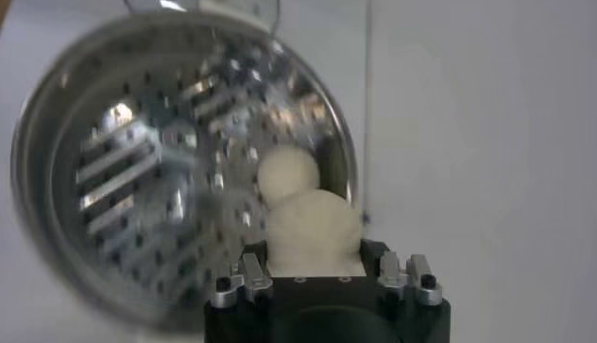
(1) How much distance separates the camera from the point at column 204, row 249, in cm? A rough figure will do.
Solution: about 33 cm
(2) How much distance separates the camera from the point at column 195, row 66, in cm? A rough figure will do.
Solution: about 37 cm
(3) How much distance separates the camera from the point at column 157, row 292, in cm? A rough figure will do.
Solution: about 30 cm
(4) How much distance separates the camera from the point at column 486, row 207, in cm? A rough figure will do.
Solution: about 62 cm
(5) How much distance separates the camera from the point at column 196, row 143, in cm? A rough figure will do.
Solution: about 35 cm
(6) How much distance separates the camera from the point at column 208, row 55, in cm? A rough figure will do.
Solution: about 36 cm
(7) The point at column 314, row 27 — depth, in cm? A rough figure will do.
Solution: about 65 cm
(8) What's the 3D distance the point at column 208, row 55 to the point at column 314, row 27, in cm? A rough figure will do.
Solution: about 36 cm
